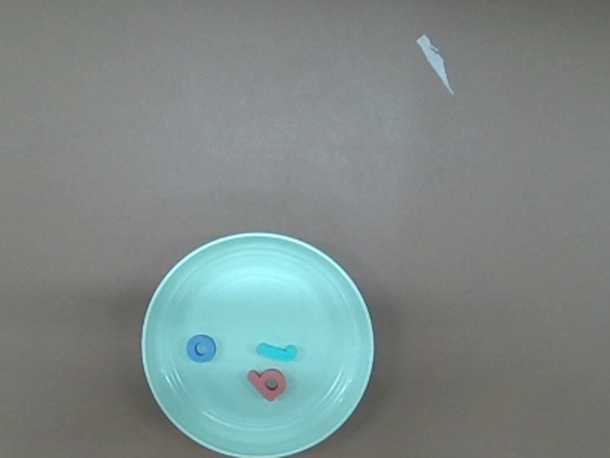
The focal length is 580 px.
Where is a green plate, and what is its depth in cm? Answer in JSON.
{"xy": [278, 310], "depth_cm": 50.9}
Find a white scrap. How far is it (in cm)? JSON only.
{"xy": [432, 51], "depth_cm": 48.1}
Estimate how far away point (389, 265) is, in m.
0.505
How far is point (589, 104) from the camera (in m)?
0.481
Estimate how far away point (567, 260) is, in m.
0.497
